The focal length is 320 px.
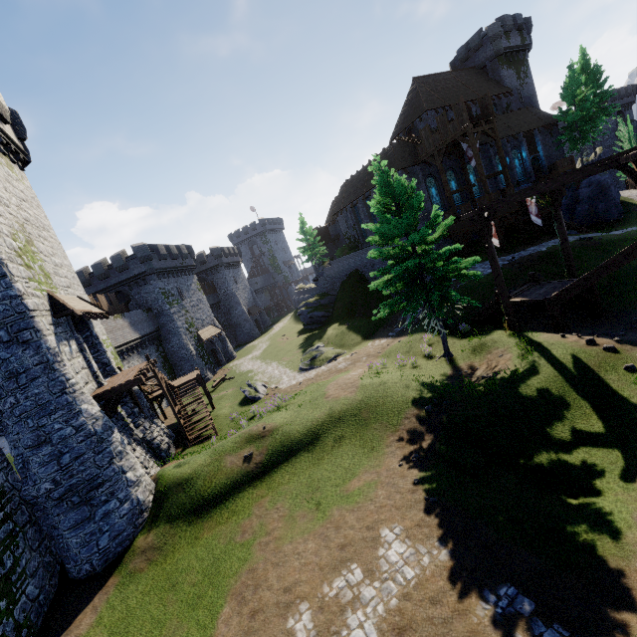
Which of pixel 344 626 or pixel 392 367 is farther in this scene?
pixel 392 367

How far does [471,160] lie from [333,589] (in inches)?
1343

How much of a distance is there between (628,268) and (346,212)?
29815 mm

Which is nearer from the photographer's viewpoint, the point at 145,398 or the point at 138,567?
the point at 138,567

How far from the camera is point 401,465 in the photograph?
11.7 m

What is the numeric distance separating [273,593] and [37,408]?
34.5 feet

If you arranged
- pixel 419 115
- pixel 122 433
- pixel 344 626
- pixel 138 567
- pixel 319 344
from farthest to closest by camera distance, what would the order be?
pixel 419 115, pixel 319 344, pixel 122 433, pixel 138 567, pixel 344 626

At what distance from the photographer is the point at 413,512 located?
9.46 m

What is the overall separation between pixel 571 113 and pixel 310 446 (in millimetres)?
47496

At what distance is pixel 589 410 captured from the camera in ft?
33.6

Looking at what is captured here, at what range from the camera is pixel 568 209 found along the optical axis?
3938cm

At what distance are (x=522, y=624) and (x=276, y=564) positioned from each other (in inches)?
257

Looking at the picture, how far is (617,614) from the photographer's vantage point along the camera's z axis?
5539 mm

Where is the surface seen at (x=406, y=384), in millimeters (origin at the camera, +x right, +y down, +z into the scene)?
(4442, 3338, 16062)

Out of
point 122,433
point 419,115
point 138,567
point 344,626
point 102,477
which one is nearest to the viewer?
point 344,626

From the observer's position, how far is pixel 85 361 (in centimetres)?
1519

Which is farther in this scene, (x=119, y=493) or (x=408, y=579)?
(x=119, y=493)

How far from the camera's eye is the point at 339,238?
53.7 meters

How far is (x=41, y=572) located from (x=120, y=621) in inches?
160

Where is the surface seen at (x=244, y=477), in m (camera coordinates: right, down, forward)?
(-3.31, 7.09, 14.23)

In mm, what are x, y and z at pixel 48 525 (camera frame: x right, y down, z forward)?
(-10042, 7675, 11836)

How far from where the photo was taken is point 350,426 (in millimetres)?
15266

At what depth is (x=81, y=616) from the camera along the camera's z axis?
10.1m
